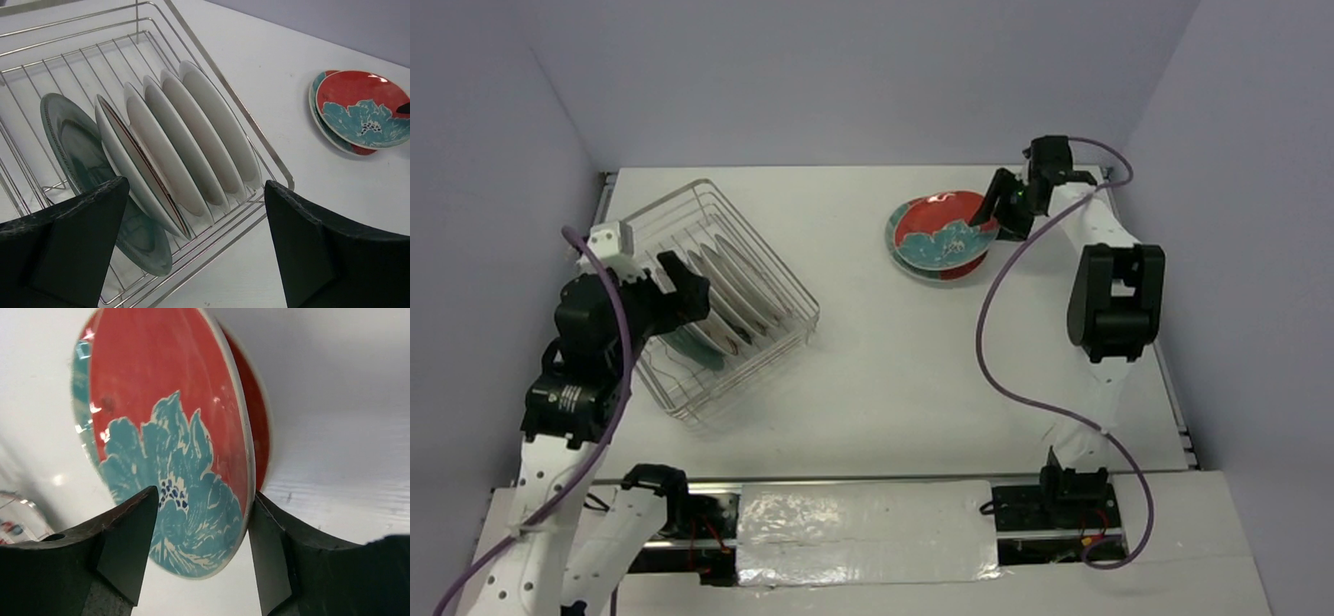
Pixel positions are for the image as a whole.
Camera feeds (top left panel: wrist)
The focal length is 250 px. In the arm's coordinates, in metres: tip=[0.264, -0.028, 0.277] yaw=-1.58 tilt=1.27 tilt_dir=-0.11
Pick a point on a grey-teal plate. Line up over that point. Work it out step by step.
Grey-teal plate: pixel (77, 147)
Where the gripper would land: (169, 207)
Error right in the picture ≈ -0.091 m
Error up in the picture ≈ 0.063 m
Picture right, in the arm's axes = (cos(yaw), sin(yaw)) = (cos(-1.58), sin(-1.58)) = (-0.009, -1.000)
Picture up, in the arm's axes = (-sin(yaw), cos(yaw)) = (1.000, -0.009)
Move = error right × picture right + error up × picture up = -0.091 × (-0.009, -1.000) + 0.063 × (1.000, -0.009) = (0.064, 0.090) m
New position = tip + move = (0.264, -0.028) + (0.064, 0.090) = (0.328, 0.062) m
Length of the move = √(0.064² + 0.090²) = 0.110 m
Lined up already (within 0.02 m)? 0.110 ≥ 0.02, so no
